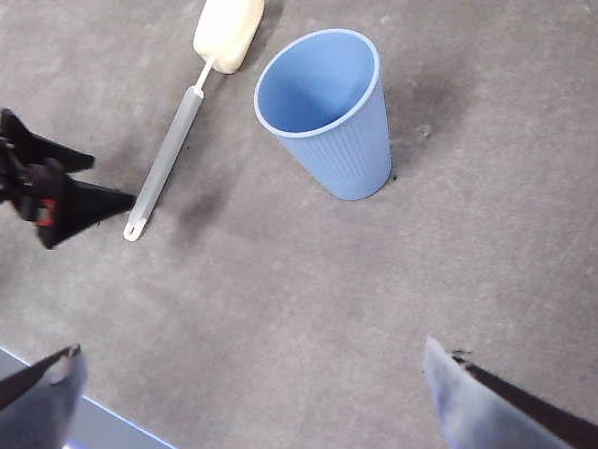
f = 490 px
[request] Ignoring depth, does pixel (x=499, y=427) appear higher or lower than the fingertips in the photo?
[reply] lower
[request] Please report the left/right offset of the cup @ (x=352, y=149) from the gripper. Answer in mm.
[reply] right 60
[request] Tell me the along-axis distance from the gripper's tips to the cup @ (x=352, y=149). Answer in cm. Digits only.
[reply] 21.0
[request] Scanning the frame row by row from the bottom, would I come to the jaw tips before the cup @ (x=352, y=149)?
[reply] yes
